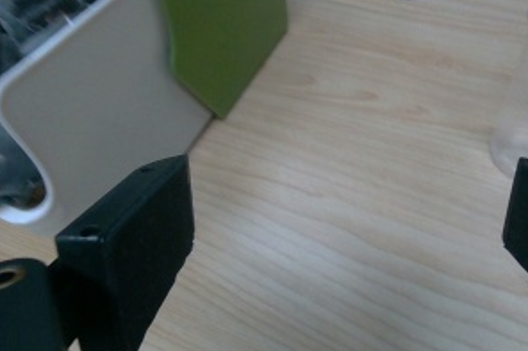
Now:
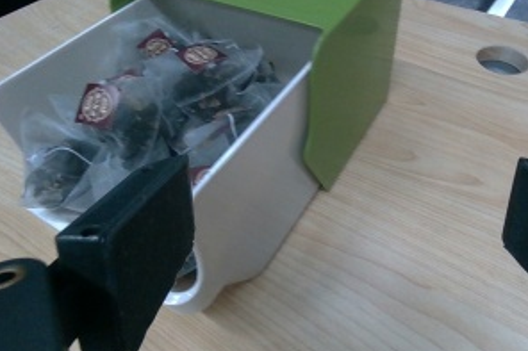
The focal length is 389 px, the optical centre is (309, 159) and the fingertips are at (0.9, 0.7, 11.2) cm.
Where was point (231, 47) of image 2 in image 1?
out of view
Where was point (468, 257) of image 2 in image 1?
[361, 164]
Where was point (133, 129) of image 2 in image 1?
out of view
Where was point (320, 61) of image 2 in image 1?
out of view
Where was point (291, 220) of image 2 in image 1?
[179, 146]
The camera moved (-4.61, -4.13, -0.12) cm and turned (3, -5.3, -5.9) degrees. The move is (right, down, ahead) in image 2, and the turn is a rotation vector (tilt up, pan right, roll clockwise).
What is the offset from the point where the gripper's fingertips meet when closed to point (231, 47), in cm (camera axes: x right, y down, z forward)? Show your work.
Same point in image 1: out of view, so can't triangulate
Depth by eye ≈ 20.5 cm
Right of the camera = (x - centre x) · depth / focal length = (231 - 309) · 20.5 / 389 = -4.1 cm
Down from the camera = (y - centre y) · depth / focal length = (47 - 159) · 20.5 / 389 = -5.9 cm
Offset = (right, down, depth) - fingertips = (-4.1, -5.9, 20.5) - (0.9, 0.7, 11.2) = (-5.0, -6.6, 9.3) cm
Between the fingers? no
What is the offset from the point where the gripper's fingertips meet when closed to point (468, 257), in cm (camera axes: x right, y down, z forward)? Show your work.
Same point in image 1: (361, 164)
Lens distortion: small
Without the rotation = (361, 164) rotated by (-3, 5.3, 5.9) degrees = (396, 192)
Parallax in x = 396 - 468 = -72 px
Pixels from centre = 396 - 309 = 87 px
Depth = (focal length · move right - pixels from centre · move ahead) / parallax = (389 · (-4.61) - 87 · (-0.12)) / (-72) = (-1793.29 - (-10.44)) / (-72) = -1782.85 / (-72) = 24.8 cm
Right of the camera = (x - centre x) · depth / focal length = (468 - 309) · 24.8 / 389 = 10.1 cm
Down from the camera = (y - centre y) · depth / focal length = (257 - 159) · 24.8 / 389 = 6.2 cm
Offset = (right, down, depth) - fingertips = (10.1, 6.2, 24.8) - (0.9, 0.7, 11.2) = (9.2, 5.5, 13.6) cm
Between the fingers? no
